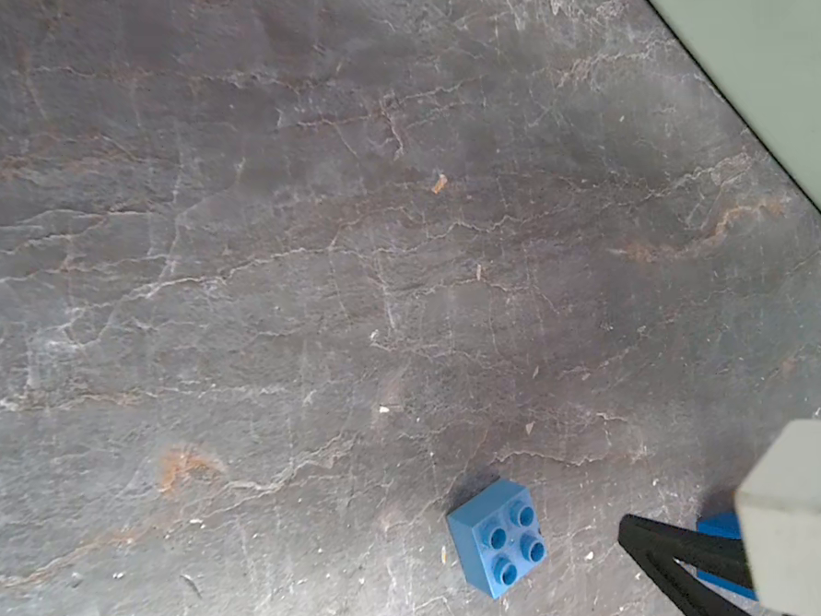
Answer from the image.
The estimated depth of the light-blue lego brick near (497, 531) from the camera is 25.1 cm.
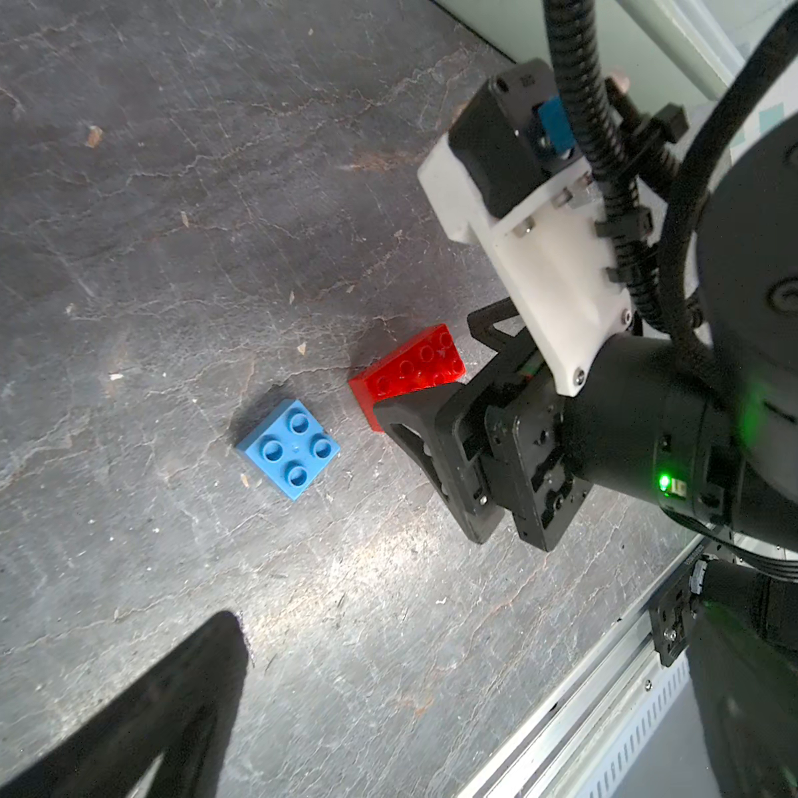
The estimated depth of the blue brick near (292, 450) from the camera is 20.3 cm.
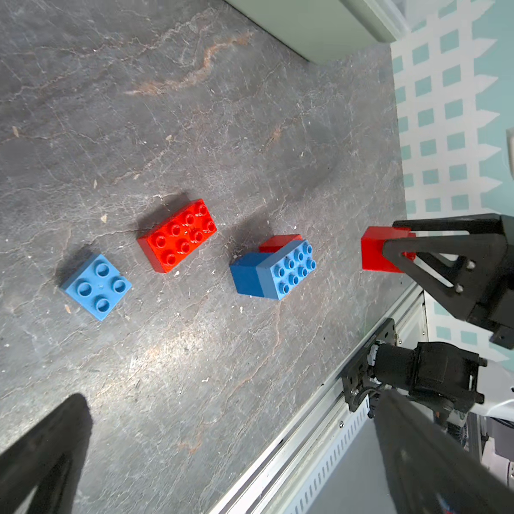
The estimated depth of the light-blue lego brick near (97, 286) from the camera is 19.5 cm.
